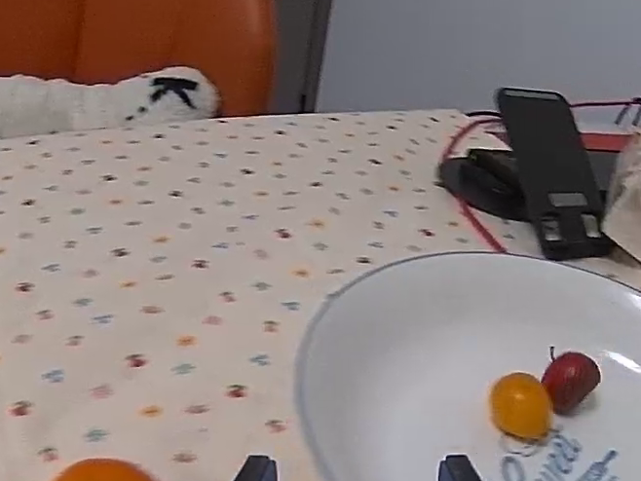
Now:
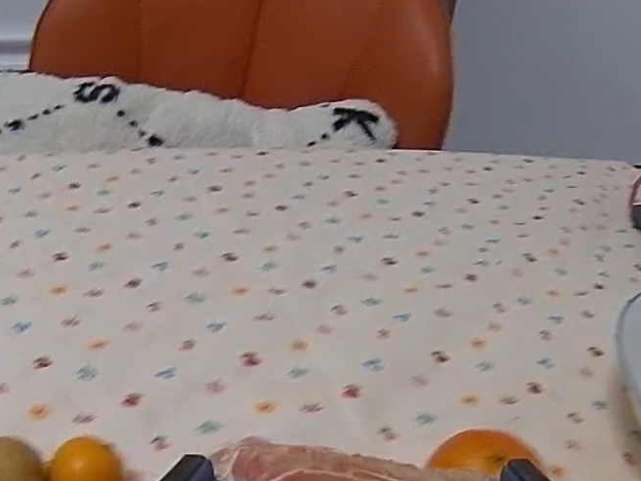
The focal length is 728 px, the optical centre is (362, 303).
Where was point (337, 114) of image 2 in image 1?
[155, 85]
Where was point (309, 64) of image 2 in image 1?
[134, 35]
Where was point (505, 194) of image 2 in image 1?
[287, 160]
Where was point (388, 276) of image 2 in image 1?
[112, 269]
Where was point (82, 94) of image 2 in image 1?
out of view
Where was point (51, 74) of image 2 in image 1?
out of view
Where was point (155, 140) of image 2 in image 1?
out of view
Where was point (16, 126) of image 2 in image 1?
out of view
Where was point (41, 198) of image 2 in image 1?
out of view
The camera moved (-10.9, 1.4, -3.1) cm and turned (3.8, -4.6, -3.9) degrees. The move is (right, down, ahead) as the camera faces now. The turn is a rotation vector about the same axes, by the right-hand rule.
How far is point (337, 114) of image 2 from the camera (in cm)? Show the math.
Same point in image 1: (155, 85)
Lens distortion: too large to triangulate
Estimated depth ≈ 72.5 cm
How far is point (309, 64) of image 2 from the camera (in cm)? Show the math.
Same point in image 1: (134, 35)
Lens distortion: too large to triangulate
Estimated depth ≈ 78.5 cm
